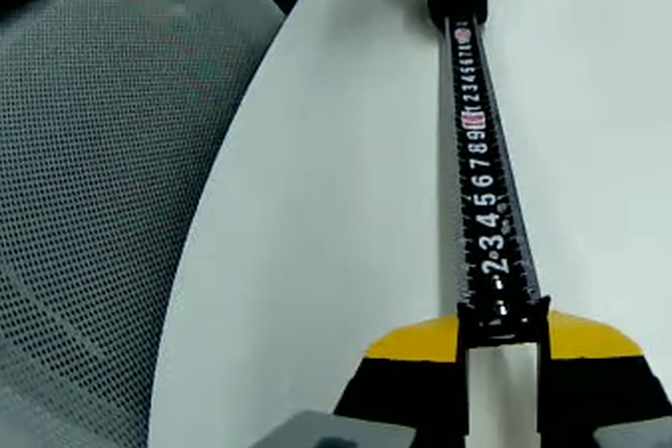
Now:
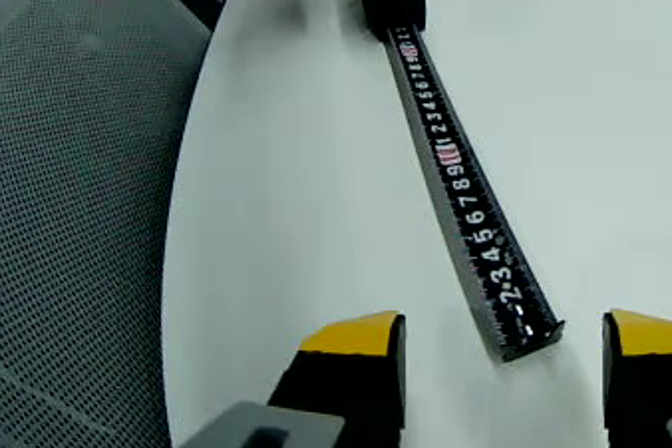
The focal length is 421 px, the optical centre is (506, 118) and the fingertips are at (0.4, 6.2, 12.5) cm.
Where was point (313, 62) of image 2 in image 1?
[377, 54]
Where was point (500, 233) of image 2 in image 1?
[507, 220]
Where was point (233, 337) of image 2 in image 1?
[237, 298]
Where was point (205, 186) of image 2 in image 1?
[250, 157]
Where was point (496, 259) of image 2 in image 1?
[495, 248]
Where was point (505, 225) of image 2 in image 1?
[517, 214]
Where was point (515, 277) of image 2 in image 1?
[512, 273]
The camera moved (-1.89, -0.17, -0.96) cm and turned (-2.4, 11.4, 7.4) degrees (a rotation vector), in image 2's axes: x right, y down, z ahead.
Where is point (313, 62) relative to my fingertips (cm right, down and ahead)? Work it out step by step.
Same point in image 1: (377, 54)
Lens distortion: too large to triangulate
Depth by eye ≈ 28.7 cm
Right of the camera ≈ -14.3 cm
Down from the camera ≈ -4.2 cm
Offset = (right, down, depth) - fingertips = (-14.3, -4.2, 28.7) - (0.4, 6.2, 12.5) = (-14.7, -10.4, 16.2) cm
Is that point where the fingertips would close? no
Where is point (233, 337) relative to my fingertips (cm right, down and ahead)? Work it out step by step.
Same point in image 1: (237, 298)
Lens distortion: too large to triangulate
Depth by eye ≈ 14.3 cm
Right of the camera ≈ -12.5 cm
Down from the camera ≈ 10.0 cm
Offset = (right, down, depth) - fingertips = (-12.5, 10.0, 14.3) - (0.4, 6.2, 12.5) = (-12.9, 3.8, 1.8) cm
Is that point where the fingertips would close? no
